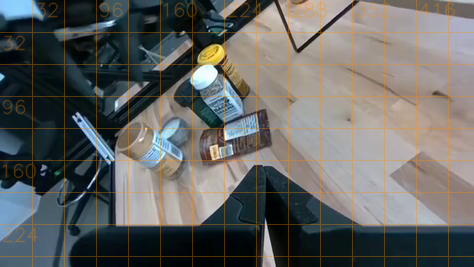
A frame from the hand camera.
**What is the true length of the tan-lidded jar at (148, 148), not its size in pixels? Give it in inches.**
around 4.9 inches

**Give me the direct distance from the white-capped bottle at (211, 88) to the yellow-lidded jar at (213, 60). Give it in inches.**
2.0 inches or so.

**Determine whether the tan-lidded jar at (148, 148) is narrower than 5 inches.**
Yes.

